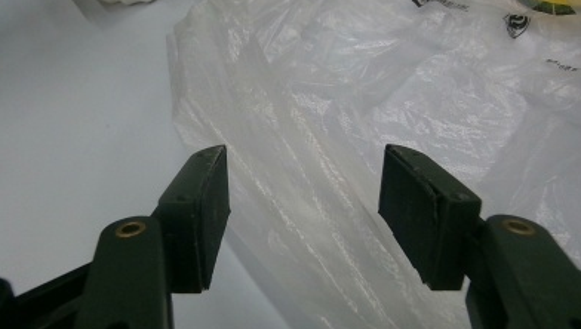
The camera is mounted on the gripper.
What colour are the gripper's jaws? The gripper's jaws are black.
How far off is point (x=337, y=105) from whoever took this picture in inches? Digits only. 7.5
How far back from the lens is the bag near (x=329, y=131) in inches? Digits only. 7.3
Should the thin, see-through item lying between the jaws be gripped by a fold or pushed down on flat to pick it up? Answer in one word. Fold
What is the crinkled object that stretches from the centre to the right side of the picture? It is a translucent plastic bag.
